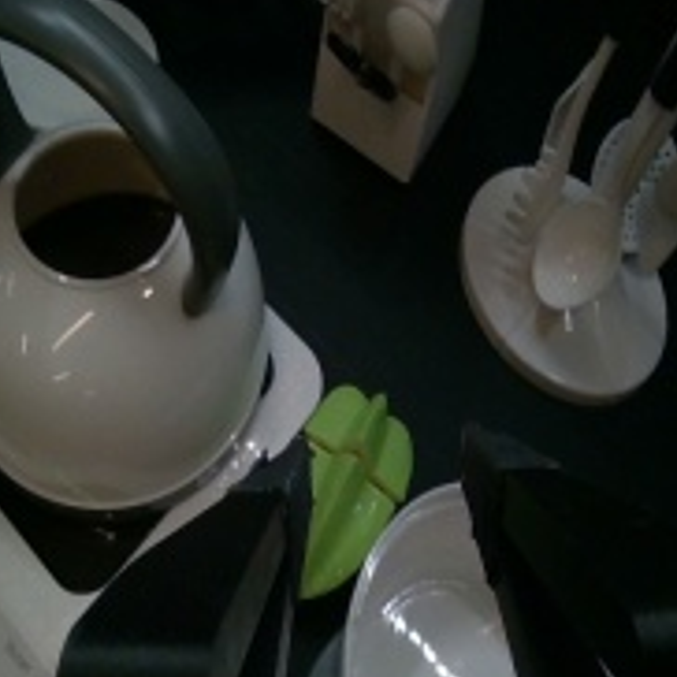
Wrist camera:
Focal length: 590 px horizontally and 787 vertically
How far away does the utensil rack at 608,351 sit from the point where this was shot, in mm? Approx. 324 mm.
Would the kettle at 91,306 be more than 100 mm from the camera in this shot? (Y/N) Y.
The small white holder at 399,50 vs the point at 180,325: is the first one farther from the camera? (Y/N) Y.
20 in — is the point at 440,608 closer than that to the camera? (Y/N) Y.
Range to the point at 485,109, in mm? Approx. 422 mm.
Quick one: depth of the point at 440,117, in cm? Approx. 38.4 cm.
